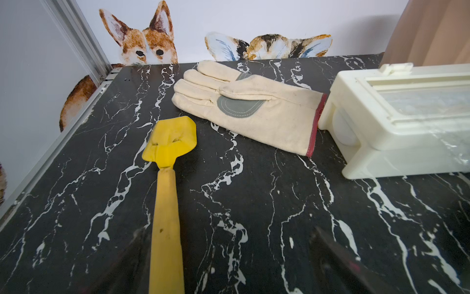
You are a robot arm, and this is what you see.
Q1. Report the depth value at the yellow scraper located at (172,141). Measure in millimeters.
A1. I'd say 189 millimeters.

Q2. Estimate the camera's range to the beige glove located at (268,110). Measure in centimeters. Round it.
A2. I'd say 25 centimeters.

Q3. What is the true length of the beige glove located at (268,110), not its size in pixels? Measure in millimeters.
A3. Somewhere around 231 millimeters.

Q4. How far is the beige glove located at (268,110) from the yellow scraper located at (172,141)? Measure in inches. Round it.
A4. Straight line: 6 inches.

